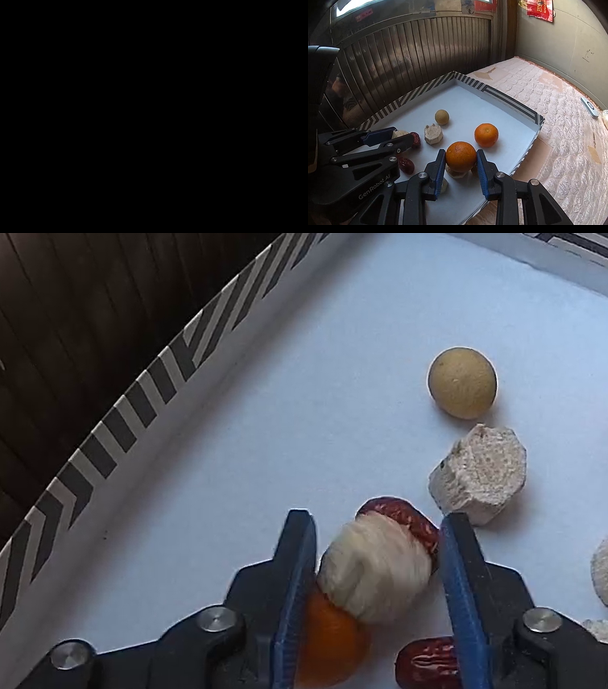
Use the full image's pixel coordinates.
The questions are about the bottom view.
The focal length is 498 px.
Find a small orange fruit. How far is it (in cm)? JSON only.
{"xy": [330, 639], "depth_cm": 11.1}
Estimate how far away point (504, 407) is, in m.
0.184
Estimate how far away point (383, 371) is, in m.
0.191
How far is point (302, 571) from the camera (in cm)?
9.8
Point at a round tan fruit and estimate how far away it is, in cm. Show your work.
Location: (461, 384)
Endpoints: (462, 347), (462, 420)
Span in pixels = 420 - 347 = 73 px
Actual span ≈ 2.5 cm
Distance = focal length × actual span / span in pixels = 498 × 2.5 / 73 = 17.1 cm
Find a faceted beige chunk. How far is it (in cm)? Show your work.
Location: (480, 475)
Endpoints: (443, 513), (517, 439)
Span in pixels = √((517 - 443)² + (513 - 439)²) = 105 px
Actual span ≈ 3.3 cm
Distance = focal length × actual span / span in pixels = 498 × 3.3 / 105 = 15.7 cm
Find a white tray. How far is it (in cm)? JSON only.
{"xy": [189, 367], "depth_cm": 15.9}
